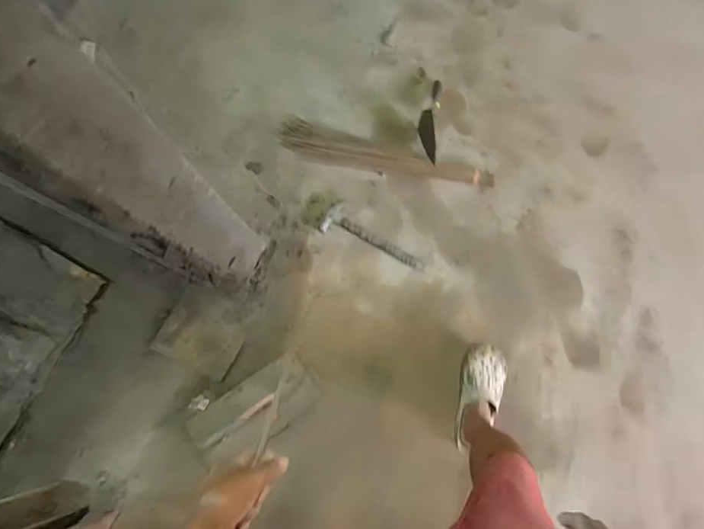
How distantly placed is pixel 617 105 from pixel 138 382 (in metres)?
1.746

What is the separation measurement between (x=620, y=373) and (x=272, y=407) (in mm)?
983

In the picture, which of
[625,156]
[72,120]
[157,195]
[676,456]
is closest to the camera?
[72,120]

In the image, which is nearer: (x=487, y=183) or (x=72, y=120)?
(x=72, y=120)

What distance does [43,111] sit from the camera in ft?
1.785

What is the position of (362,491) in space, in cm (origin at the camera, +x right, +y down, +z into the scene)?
(3.4, 63.0, 120.8)

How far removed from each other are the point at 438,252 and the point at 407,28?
0.839m

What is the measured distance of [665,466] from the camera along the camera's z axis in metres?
1.076

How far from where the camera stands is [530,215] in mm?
1320

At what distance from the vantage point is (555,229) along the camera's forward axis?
129.4cm

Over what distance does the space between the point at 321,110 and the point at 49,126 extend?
3.000ft

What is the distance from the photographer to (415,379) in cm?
127.3

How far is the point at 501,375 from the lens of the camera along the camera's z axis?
1134 mm

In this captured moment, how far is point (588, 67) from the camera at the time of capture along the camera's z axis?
4.560ft

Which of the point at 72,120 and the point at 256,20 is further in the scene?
the point at 256,20

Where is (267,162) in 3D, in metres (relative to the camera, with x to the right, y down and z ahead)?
(-0.262, -0.323, 1.418)

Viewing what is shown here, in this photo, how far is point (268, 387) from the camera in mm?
1259

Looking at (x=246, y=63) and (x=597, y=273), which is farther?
(x=246, y=63)

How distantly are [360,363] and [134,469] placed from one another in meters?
0.676

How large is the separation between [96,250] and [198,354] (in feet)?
1.452

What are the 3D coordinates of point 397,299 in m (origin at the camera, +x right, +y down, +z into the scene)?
(0.142, 0.107, 1.300)

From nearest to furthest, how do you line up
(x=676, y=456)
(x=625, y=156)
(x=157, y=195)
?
(x=157, y=195)
(x=676, y=456)
(x=625, y=156)

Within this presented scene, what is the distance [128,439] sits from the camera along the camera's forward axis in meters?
1.345
